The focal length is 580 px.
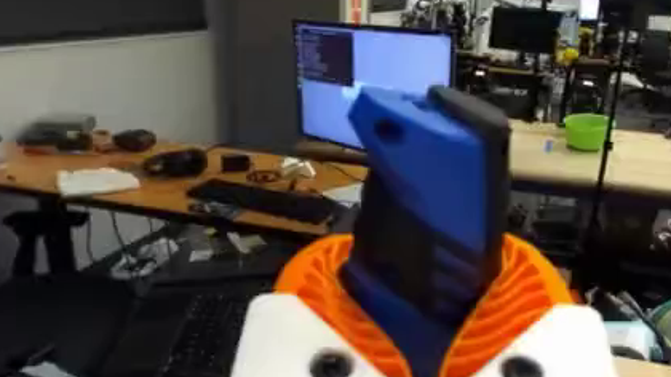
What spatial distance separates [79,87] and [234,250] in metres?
1.03

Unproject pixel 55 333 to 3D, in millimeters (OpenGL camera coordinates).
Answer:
(-735, -385, -1639)

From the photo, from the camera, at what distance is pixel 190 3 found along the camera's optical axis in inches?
126.76

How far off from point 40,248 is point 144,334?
141.4cm

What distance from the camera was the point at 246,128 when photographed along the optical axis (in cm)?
341.9

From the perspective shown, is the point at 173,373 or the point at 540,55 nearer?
the point at 173,373

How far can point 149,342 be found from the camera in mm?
917

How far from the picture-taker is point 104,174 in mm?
1886

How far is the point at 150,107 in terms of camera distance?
298.3cm

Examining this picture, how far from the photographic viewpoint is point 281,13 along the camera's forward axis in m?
3.12

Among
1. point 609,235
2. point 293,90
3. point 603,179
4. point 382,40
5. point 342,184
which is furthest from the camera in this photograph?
point 293,90

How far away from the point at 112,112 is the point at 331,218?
1.55 metres

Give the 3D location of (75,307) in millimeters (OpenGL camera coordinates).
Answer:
(-734, -343, -1764)

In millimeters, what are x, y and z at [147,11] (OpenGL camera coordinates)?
(-876, 835, -2916)

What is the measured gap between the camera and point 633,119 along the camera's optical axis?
5204mm

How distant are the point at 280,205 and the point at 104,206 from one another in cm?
48.5

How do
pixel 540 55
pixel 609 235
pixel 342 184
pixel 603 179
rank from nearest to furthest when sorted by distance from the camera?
pixel 342 184, pixel 603 179, pixel 609 235, pixel 540 55

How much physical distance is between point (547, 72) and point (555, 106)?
339mm

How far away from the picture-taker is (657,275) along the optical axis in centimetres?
211.6

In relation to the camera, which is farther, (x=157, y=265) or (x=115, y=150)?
(x=157, y=265)

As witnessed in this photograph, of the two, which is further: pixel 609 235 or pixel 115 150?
pixel 609 235

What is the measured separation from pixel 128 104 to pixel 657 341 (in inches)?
97.85

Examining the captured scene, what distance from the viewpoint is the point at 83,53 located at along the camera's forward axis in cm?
257.3
